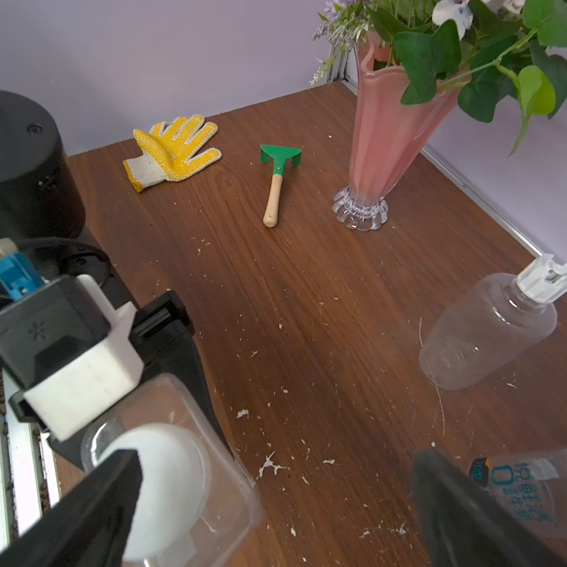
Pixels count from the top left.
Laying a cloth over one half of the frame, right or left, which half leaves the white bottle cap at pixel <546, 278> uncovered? Left
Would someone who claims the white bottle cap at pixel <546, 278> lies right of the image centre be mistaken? No
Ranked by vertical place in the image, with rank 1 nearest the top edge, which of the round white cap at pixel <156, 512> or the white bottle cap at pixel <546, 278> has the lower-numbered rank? The white bottle cap
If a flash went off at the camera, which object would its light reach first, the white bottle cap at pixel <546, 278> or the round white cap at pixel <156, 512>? The round white cap
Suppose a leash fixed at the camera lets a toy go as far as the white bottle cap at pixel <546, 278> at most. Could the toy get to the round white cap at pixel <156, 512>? Yes
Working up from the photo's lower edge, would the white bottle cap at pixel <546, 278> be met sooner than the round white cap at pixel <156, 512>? No
